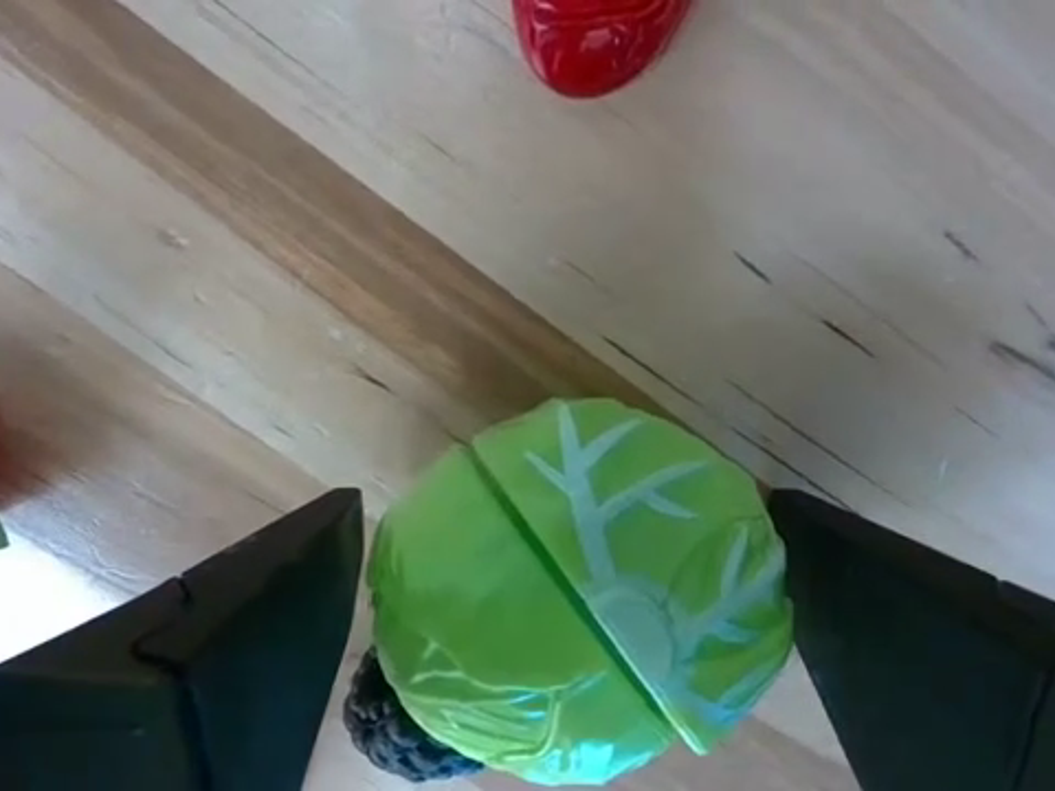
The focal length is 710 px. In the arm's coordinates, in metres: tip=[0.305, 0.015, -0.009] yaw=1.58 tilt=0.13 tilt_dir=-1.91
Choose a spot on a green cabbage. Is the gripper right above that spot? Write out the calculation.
Green cabbage: pixel (574, 592)
Spot straight below the gripper: (581, 526)
Error right in the image ~ 0.000 m
Error up in the image ~ 0.008 m (measured parallel to the ground, though from here the point appears below the landing spot)
Image right, in the arm's axes = (cos(yaw), sin(yaw)) = (cos(1.58), sin(1.58)) = (-0.009, 1.000)
Image up, in the arm's axes = (-sin(yaw), cos(yaw)) = (-1.000, -0.009)
Move = error right * image right + error up * image up = 0.000 * (-0.009, 1.000) + 0.008 * (-1.000, -0.009) = (-0.008, 0.000) m
Target = tip + move = (0.305, 0.015) + (-0.008, 0.000) = (0.297, 0.015) m
Length of the move = sqrt((-0.008)**2 + 0.000**2) = 0.008 m
Lined up (within 0.02 m)? 0.008 < 0.02, so yes
